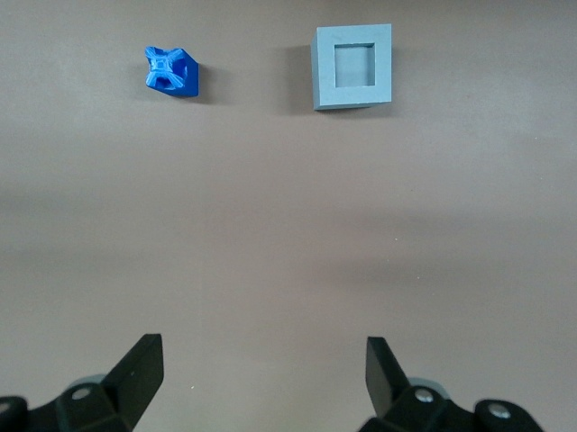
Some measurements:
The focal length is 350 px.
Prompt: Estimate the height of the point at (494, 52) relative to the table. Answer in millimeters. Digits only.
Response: 0

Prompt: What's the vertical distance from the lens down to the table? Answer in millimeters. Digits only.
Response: 522

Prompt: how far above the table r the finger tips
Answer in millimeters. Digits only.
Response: 380

